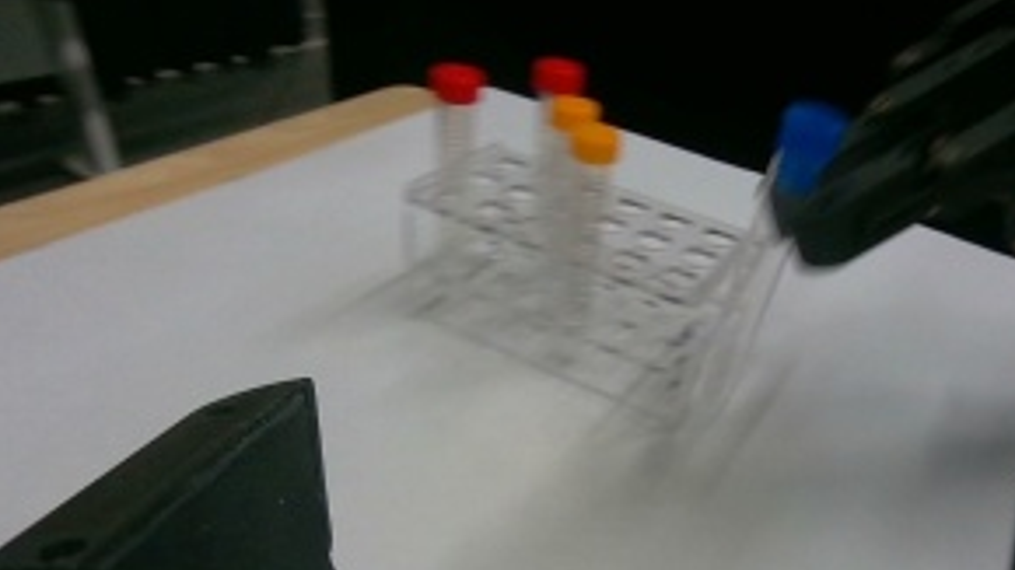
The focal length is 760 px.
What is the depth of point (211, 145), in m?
0.575
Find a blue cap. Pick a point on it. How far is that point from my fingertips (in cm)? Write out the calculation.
Where the fingertips would meet: pixel (687, 432), depth ≈ 11.4 cm
Blue cap: pixel (817, 124), depth ≈ 20.8 cm
Forward = object depth − fingertip depth = 20.8 − 11.4 = 9.4 cm
Right of the fingertips ≈ 4.4 cm
Down from the fingertips ≈ -7.8 cm
Straight-line distance = √(forward² + right² + down²) = √(9.4² + 4.4² + (-7.8)²) = 13.0 cm
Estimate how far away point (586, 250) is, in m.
0.344
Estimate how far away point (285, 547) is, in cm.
8.0
